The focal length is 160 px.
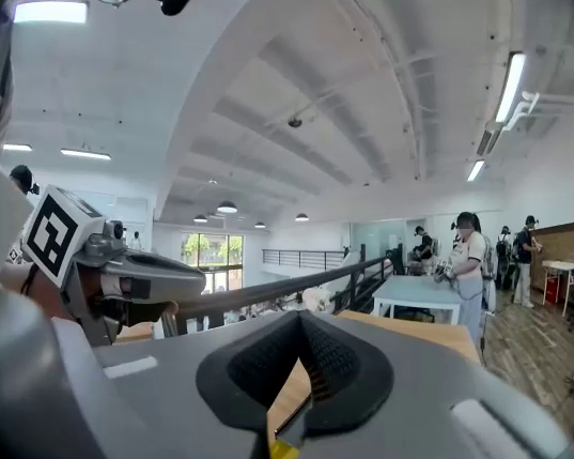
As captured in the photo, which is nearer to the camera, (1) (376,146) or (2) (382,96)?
(2) (382,96)

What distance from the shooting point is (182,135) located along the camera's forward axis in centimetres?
120.9

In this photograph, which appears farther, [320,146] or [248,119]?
[320,146]

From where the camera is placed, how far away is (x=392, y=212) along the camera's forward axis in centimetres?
507.2

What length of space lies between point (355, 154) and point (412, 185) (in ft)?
8.24

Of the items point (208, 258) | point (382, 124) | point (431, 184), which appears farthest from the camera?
point (208, 258)

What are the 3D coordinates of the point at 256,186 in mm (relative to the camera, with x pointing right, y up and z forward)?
(-1231, 1679, 6217)

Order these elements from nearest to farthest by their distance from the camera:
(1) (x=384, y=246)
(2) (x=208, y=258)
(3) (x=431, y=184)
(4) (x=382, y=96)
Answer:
(4) (x=382, y=96)
(3) (x=431, y=184)
(1) (x=384, y=246)
(2) (x=208, y=258)

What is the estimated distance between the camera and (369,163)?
12.960 feet

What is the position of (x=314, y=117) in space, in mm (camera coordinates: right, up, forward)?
(447, 1914, 2391)

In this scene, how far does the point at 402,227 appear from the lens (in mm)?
5410

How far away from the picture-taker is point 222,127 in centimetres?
312.6

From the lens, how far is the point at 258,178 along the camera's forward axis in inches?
219.78

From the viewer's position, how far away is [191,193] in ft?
19.67

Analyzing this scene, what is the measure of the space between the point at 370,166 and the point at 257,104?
3334 millimetres

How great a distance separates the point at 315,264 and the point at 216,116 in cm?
619.1

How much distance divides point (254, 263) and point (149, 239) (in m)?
4.75

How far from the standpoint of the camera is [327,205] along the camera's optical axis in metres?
6.64

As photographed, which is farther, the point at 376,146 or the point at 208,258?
the point at 208,258

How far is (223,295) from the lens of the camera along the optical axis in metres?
0.64

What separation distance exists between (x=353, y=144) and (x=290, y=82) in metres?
2.01

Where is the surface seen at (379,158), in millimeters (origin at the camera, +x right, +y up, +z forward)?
(2648, 2043, 3984)

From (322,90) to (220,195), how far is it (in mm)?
5705
